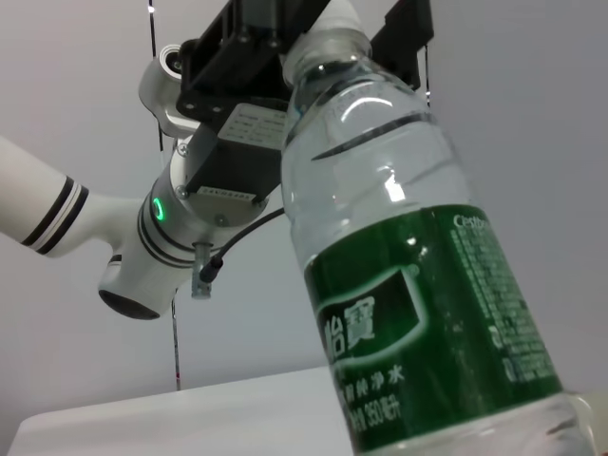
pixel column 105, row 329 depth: 77.2 cm
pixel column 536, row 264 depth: 71.1 cm
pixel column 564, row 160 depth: 65.6 cm
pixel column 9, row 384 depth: 73.2 cm
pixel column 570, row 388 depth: 67.9 cm
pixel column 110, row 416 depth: 68.9 cm
